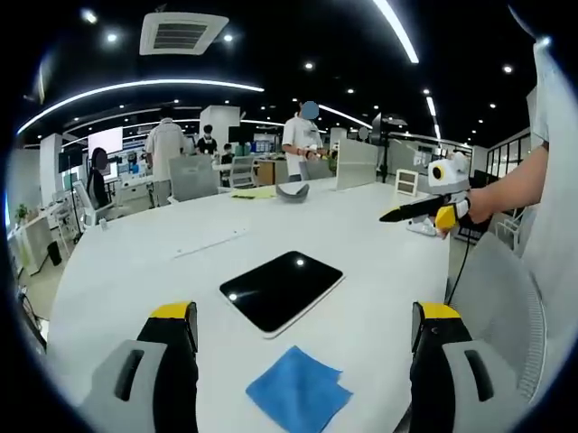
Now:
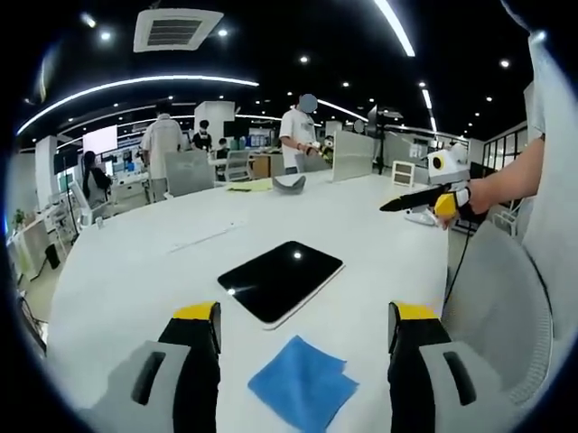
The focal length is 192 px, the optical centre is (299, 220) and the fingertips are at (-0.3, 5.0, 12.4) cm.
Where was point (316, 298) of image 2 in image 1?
[316, 308]
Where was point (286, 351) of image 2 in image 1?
[284, 360]
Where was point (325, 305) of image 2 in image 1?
[325, 316]
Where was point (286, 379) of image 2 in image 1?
[283, 387]
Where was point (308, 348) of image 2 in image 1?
[305, 358]
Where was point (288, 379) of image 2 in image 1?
[285, 387]
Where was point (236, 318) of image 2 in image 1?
[235, 326]
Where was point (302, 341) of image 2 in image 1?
[300, 351]
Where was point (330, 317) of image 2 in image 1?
[329, 327]
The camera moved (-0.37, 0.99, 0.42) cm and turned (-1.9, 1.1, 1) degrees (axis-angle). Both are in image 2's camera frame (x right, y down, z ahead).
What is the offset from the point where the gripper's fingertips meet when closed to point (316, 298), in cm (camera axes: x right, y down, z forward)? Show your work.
Match in image 1: (316, 308)
Lens distortion: small
Corrected for the turn = (316, 308) rotated by (1.9, -1.1, -1) degrees = (314, 300)
Shift in x = 314 - 316 = -2 px, too small to triangulate
Depth ≈ 31.5 cm
Right of the camera ≈ 3.0 cm
Down from the camera ≈ 13.5 cm
From the fingertips = (right, down, depth) - fingertips = (3.0, 13.5, 31.5) - (-0.3, 5.0, 12.4) = (3.3, 8.5, 19.1) cm
Between the fingers? no
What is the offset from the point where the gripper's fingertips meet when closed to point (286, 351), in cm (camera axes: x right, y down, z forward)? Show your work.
Match in image 1: (284, 360)
Lens distortion: too large to triangulate
Depth ≈ 19.8 cm
Right of the camera ≈ -1.6 cm
Down from the camera ≈ 16.3 cm
From the fingertips = (right, down, depth) - fingertips = (-1.6, 16.3, 19.8) - (-0.3, 5.0, 12.4) = (-1.3, 11.3, 7.4) cm
Between the fingers? no
